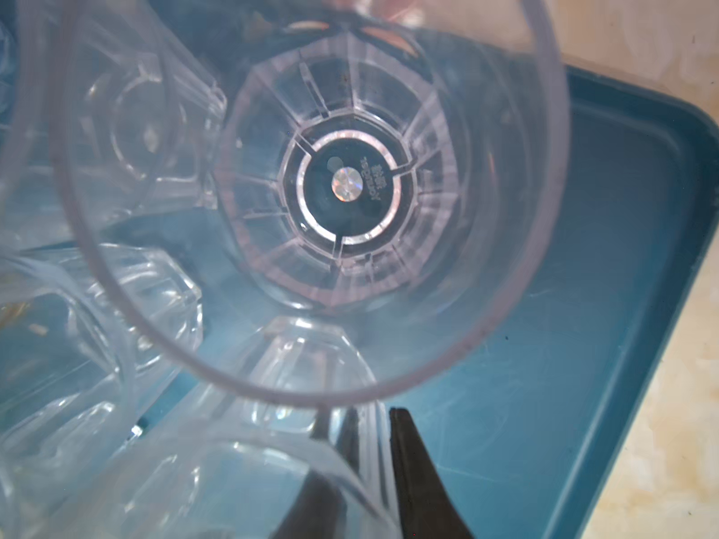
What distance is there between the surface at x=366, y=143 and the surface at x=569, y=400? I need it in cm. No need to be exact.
About 16 centimeters
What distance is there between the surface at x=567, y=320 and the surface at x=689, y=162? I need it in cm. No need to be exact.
About 8 centimeters
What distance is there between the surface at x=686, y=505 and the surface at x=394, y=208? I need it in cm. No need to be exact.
About 24 centimeters
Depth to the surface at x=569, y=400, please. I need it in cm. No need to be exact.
About 16 centimeters
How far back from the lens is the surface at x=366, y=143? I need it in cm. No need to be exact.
About 14 centimeters
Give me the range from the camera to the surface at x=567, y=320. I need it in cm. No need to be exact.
About 15 centimeters
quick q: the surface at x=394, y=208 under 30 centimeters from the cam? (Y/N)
Y
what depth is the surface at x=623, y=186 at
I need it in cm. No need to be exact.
About 14 centimeters
